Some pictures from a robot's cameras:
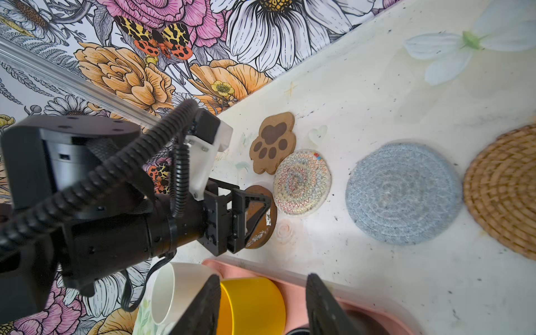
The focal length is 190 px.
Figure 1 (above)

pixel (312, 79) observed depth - 35.7 cm
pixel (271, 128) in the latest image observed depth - 39.1 cm
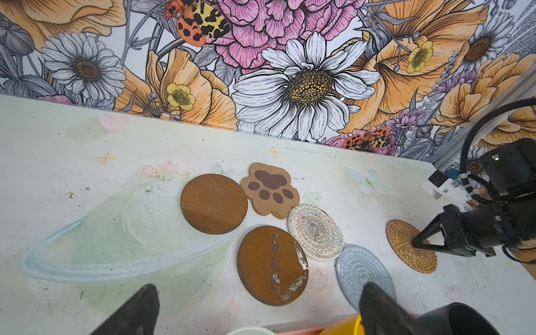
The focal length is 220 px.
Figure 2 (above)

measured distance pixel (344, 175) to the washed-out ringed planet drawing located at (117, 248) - 47.8 cm
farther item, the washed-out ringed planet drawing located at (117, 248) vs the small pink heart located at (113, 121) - the small pink heart
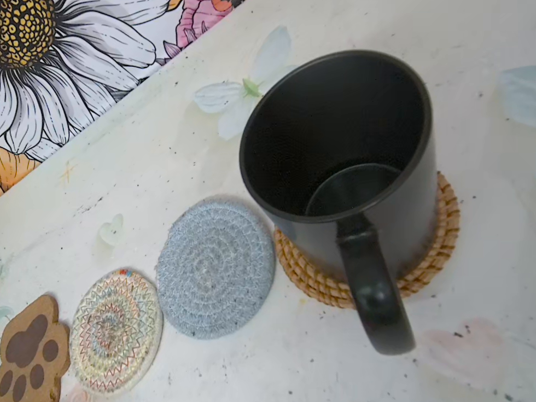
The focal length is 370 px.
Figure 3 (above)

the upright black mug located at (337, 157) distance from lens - 25.3 cm
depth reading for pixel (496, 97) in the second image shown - 64.6 cm
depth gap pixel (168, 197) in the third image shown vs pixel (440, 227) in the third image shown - 10.1 cm
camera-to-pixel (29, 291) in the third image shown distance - 36.5 cm
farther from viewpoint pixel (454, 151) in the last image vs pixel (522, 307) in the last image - pixel (454, 151) in the last image
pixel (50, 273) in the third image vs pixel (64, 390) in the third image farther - pixel (50, 273) in the third image
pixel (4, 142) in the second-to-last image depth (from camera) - 32.1 cm
